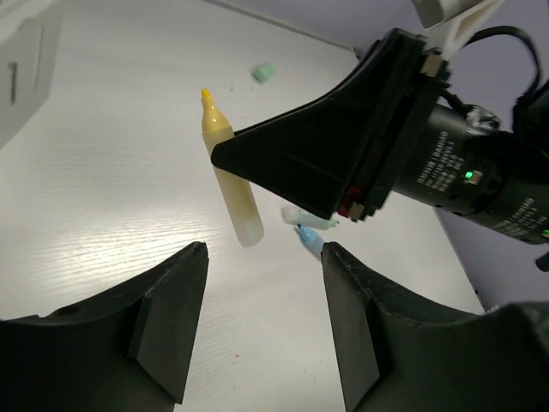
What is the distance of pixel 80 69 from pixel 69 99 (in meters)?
0.048

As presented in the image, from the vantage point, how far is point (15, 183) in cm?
29.7

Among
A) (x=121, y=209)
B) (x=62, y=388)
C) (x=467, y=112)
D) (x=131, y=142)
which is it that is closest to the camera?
(x=62, y=388)

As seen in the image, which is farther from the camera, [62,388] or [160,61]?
[160,61]

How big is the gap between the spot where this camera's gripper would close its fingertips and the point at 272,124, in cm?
7.1

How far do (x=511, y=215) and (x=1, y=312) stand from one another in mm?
356

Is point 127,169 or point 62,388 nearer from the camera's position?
point 62,388

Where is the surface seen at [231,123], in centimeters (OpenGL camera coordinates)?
(-6.6, 12.7, -48.5)

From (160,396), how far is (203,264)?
0.058 metres

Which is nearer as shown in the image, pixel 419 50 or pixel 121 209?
pixel 419 50

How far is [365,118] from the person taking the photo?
0.164 m

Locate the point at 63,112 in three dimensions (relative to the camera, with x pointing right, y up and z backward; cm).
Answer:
(-22.3, 10.3, -34.8)

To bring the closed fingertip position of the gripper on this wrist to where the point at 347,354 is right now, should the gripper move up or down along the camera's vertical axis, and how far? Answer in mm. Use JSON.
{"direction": "down", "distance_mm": 26}

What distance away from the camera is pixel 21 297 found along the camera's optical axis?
0.267m

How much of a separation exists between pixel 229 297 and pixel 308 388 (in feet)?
0.460

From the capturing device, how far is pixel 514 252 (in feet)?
2.291

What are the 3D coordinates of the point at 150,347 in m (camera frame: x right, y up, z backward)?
(-0.032, -0.035, -0.085)

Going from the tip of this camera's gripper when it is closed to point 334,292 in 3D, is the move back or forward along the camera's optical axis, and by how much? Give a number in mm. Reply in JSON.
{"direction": "back", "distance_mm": 31}

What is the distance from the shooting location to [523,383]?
0.108 ft

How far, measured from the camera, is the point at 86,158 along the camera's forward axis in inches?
13.48

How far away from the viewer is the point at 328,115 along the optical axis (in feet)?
0.559

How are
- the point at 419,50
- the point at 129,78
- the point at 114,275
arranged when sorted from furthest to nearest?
the point at 129,78 → the point at 114,275 → the point at 419,50

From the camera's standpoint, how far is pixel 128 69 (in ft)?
1.371

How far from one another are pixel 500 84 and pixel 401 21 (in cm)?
30.1

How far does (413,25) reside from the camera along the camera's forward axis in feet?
2.674

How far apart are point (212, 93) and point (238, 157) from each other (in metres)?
0.335

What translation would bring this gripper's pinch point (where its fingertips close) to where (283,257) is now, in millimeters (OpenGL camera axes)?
(15, -45, -292)
